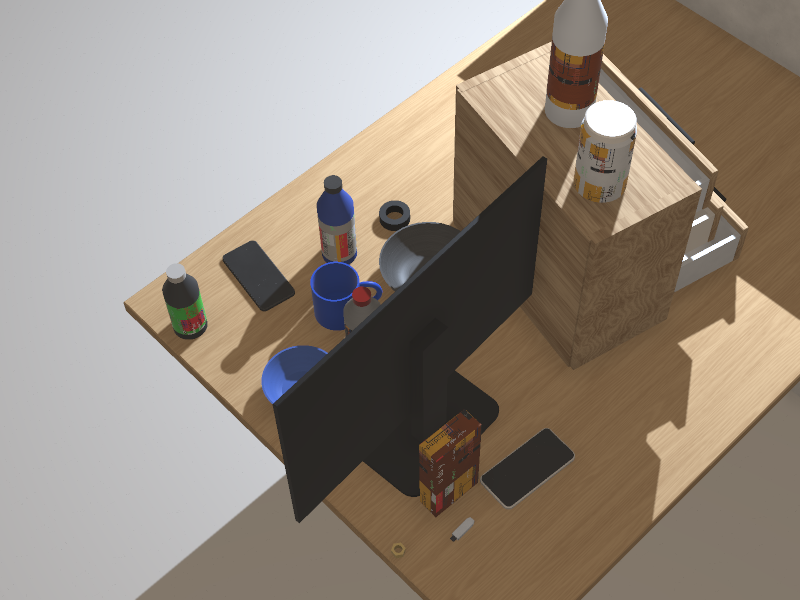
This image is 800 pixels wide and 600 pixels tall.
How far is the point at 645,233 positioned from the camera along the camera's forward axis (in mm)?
1880

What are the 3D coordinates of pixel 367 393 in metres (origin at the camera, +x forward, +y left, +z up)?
(1.793, 0.046, -0.131)

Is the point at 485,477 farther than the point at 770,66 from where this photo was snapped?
No

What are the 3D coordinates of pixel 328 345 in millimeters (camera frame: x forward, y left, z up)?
(2135, 119, -76)

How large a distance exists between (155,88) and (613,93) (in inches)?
78.81

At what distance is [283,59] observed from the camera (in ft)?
12.427

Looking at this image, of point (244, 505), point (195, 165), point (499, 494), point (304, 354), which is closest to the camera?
point (499, 494)

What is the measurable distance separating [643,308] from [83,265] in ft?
5.861

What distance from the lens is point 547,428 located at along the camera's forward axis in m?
2.027

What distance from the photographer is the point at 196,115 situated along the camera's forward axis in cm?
366.5

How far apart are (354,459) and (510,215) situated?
1.402ft

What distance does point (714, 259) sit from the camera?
215.2 cm

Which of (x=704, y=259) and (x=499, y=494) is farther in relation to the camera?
(x=704, y=259)

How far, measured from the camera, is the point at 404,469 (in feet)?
6.524

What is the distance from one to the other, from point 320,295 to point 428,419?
33.6 centimetres

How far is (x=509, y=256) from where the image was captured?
1.920 m

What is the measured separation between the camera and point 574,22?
1.787 meters
